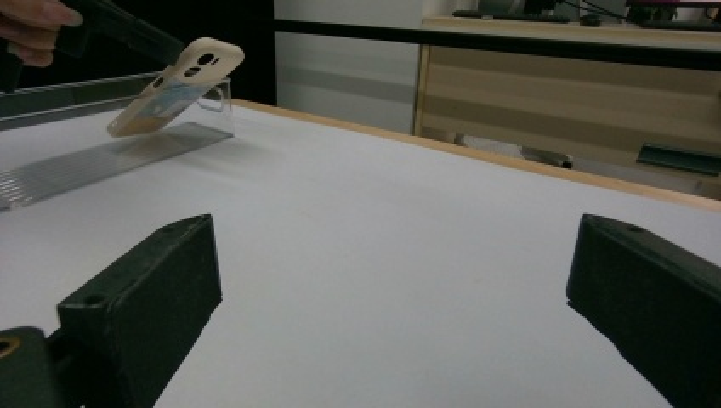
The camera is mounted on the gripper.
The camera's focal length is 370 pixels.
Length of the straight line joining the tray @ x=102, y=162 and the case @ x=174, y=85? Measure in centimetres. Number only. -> 11.0
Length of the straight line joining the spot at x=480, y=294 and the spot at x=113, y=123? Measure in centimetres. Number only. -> 38.5
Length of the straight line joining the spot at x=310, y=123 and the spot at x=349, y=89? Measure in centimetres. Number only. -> 116.8
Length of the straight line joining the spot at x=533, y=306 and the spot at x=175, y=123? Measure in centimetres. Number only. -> 42.7
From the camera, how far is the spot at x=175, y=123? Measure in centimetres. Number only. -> 44.6
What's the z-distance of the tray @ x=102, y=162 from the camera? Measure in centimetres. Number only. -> 38.4
